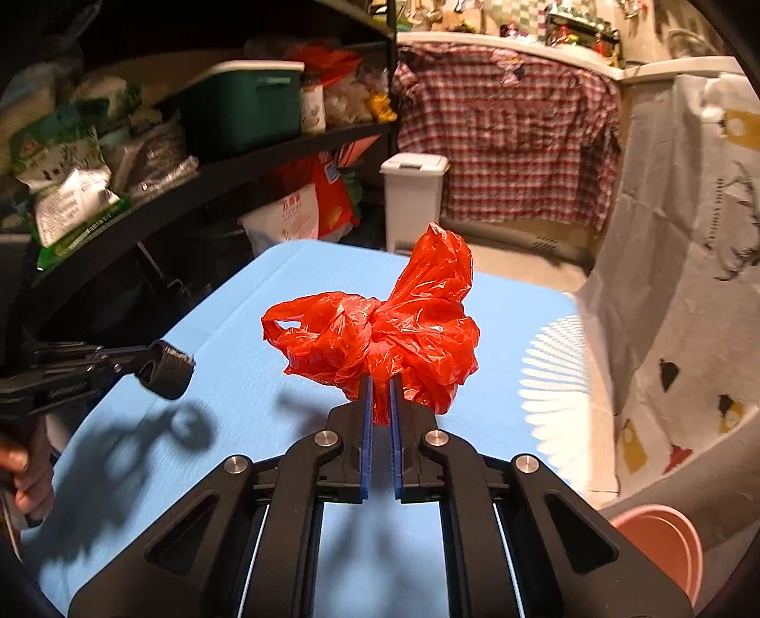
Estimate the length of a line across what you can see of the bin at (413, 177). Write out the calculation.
True size: about 17.6 cm
Edge pixels: (385, 203), (441, 199)
Size in the image = sqrt((441 - 385)^2 + (203 - 199)^2) = 56 px
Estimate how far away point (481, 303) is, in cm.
33.3
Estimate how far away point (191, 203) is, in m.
0.30
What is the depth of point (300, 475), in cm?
6.4
